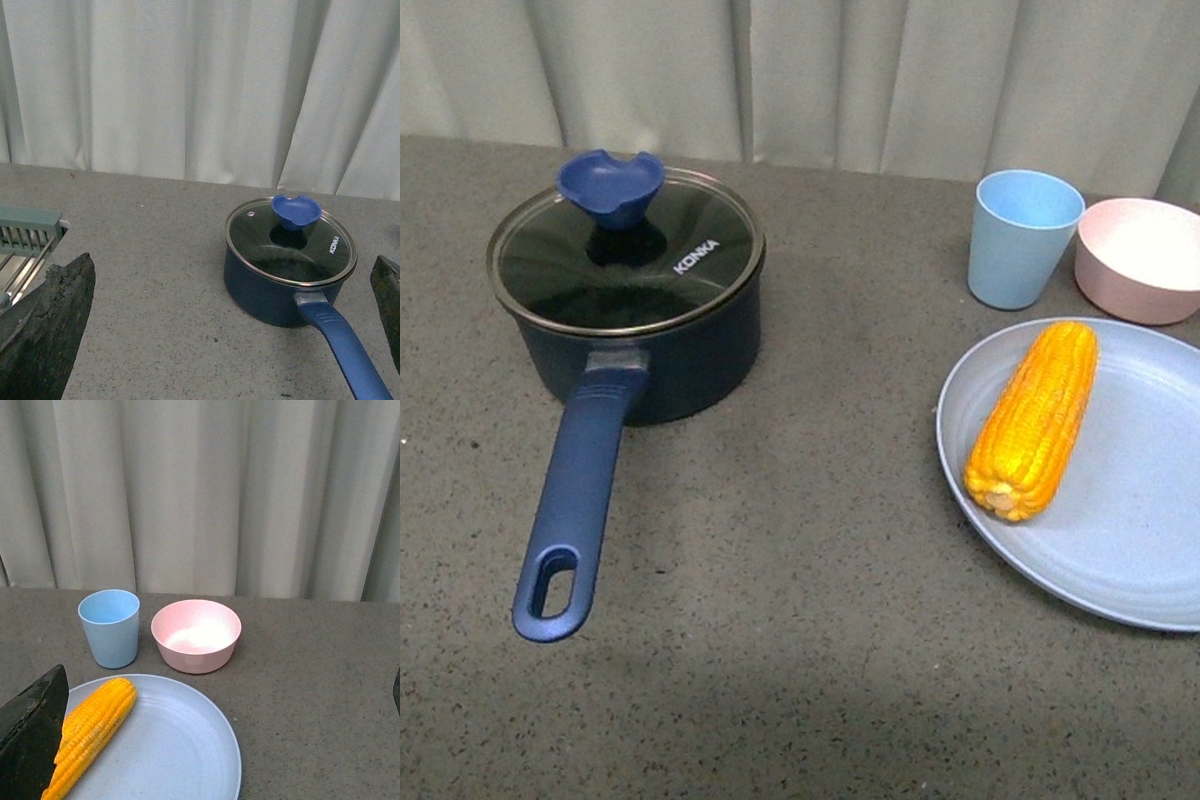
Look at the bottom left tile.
From the end effector fingertips to the corn at column 85, row 740 it is 32.2 cm.
